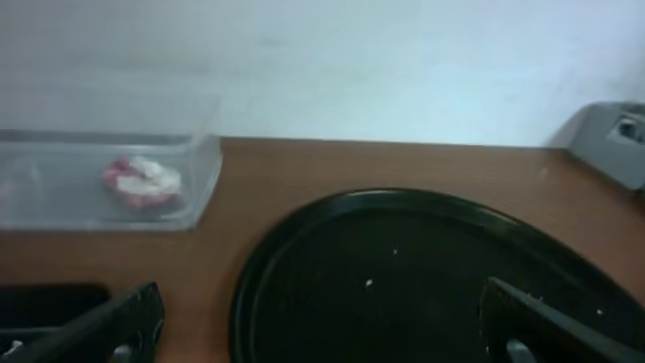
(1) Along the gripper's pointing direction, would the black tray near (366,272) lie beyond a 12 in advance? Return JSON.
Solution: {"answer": false}
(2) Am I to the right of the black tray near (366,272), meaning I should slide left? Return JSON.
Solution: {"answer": false}
